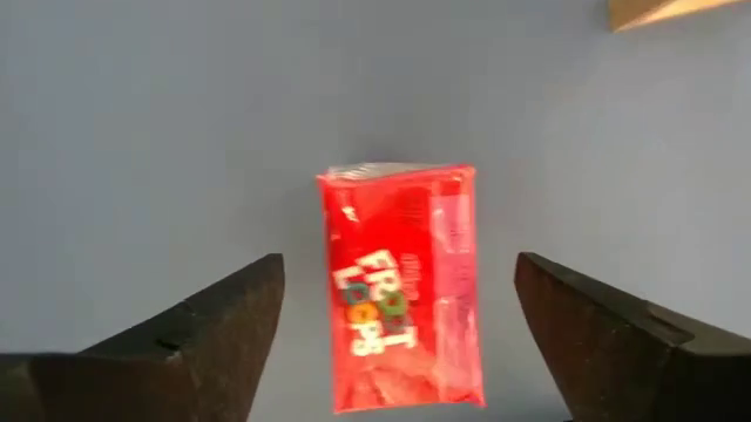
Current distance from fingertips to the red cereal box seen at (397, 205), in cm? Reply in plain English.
Right now, the red cereal box seen at (397, 205) is 2.0 centimetres from the gripper tips.
